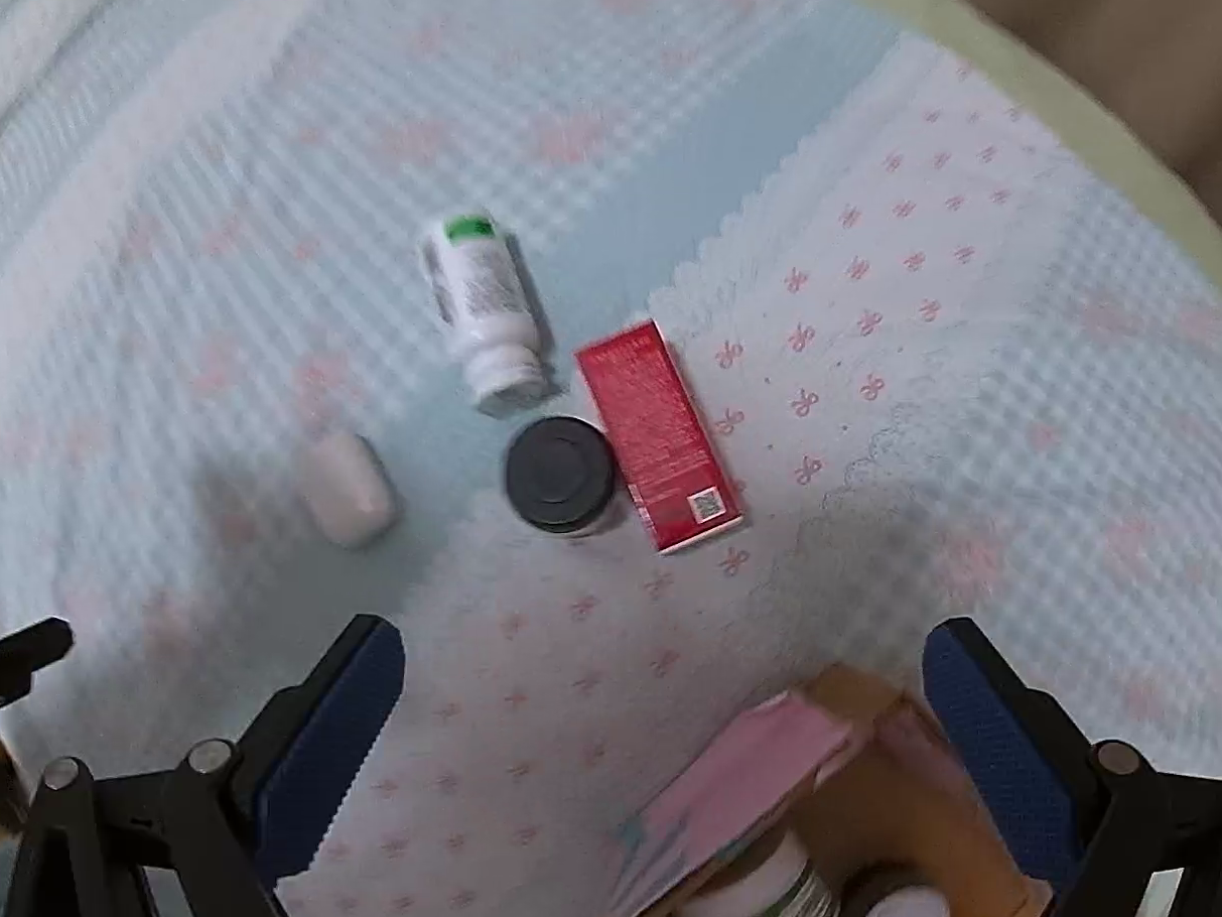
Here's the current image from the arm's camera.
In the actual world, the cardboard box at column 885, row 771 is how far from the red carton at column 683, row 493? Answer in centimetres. 17.8 cm
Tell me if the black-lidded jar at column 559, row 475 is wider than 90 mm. no
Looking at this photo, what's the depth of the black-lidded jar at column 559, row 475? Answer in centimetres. 26.7 cm
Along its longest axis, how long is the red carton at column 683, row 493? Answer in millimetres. 101 mm
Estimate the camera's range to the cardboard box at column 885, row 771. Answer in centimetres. 26.7 cm
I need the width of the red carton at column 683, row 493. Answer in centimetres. 4.1 cm
